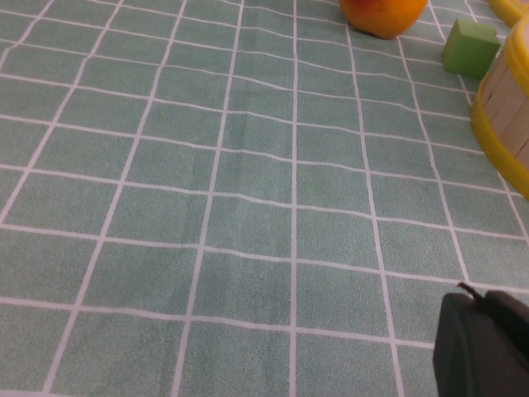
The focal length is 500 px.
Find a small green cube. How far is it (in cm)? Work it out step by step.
Location: (473, 44)
Opposite edges: (465, 75), (478, 22)
Apparent span = √((478 − 465)² + (75 − 22)²) = 55 px
True span ≈ 4.4 cm
Distance = focal length × true span / apparent span = 500 × 4.4 / 55 = 40.0 cm
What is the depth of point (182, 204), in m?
0.272
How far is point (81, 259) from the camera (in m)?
0.237
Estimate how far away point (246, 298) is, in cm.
23.9
